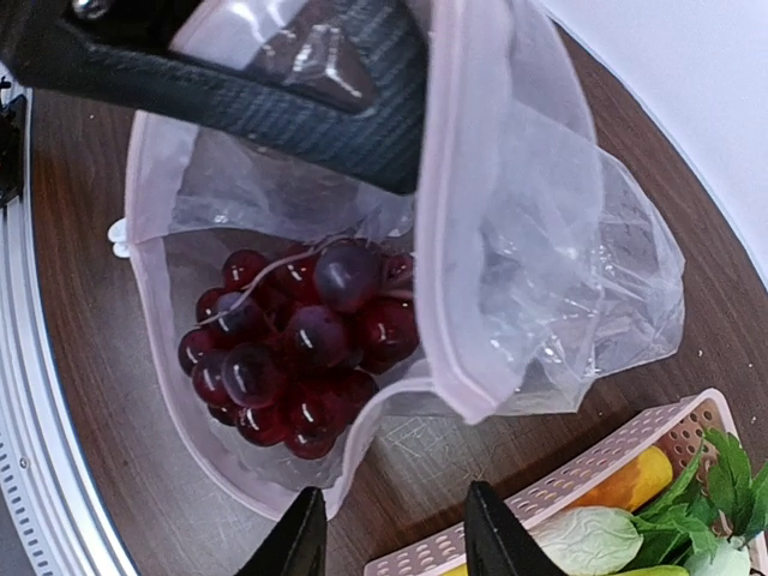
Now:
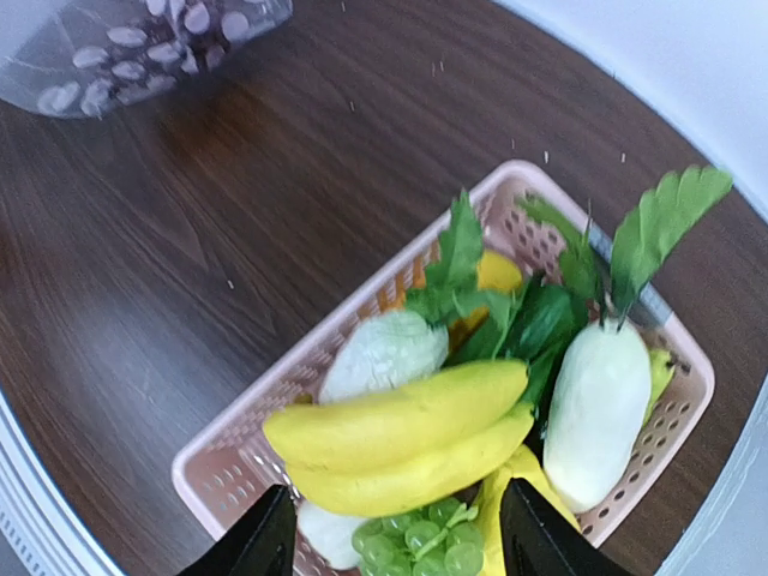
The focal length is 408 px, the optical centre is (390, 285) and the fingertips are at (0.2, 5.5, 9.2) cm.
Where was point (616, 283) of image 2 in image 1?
[753, 513]
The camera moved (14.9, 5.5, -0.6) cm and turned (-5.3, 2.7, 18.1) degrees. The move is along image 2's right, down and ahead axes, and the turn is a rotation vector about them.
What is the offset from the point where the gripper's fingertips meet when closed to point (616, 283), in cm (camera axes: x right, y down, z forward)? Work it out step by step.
In image 1: (753, 513)
Lens distortion: too large to triangulate
Depth by eye ≈ 19.3 cm
Right of the camera ≈ 12.0 cm
Down from the camera ≈ -0.1 cm
Offset = (right, down, depth) − fingertips = (12.0, -0.1, 19.3) − (0.2, 5.5, 9.2) = (11.8, -5.6, 10.1) cm
Between the fingers? no
